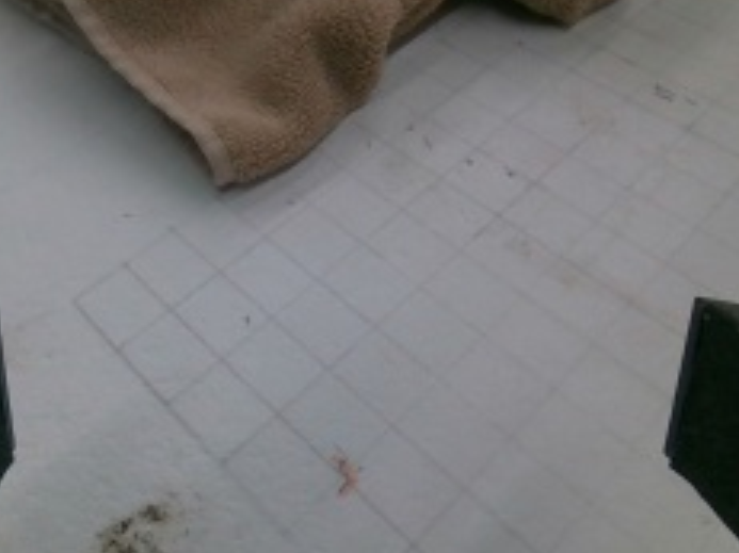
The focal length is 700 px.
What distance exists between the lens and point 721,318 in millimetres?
92

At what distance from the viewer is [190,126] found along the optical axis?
221 mm

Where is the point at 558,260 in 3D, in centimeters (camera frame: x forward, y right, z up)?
(22.5, 5.7, 0.5)

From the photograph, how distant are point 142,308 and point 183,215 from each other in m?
0.038

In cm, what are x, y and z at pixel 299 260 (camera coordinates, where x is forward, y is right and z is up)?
(21.7, -2.3, 0.5)

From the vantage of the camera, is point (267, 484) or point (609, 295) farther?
point (609, 295)

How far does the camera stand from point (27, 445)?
0.174m

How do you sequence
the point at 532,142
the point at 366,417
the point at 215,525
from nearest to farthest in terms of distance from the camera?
the point at 215,525 → the point at 366,417 → the point at 532,142

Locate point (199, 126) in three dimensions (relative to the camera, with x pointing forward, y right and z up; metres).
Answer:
(0.222, -0.056, 0.049)

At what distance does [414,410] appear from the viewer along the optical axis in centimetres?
19.1

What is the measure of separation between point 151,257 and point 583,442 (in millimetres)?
136

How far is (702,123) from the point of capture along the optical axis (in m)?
0.266

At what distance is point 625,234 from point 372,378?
0.318 feet

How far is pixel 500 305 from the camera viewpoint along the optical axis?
213mm

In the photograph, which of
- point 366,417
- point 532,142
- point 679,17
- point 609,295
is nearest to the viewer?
point 366,417

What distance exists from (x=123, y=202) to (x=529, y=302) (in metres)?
0.134

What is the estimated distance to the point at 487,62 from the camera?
28.0 centimetres

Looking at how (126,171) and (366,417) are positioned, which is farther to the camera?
(126,171)

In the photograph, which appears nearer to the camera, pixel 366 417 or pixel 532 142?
pixel 366 417

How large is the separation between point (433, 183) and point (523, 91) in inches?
2.38

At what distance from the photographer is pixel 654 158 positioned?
254 mm

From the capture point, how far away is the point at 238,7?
247 millimetres

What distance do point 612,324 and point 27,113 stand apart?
0.216m
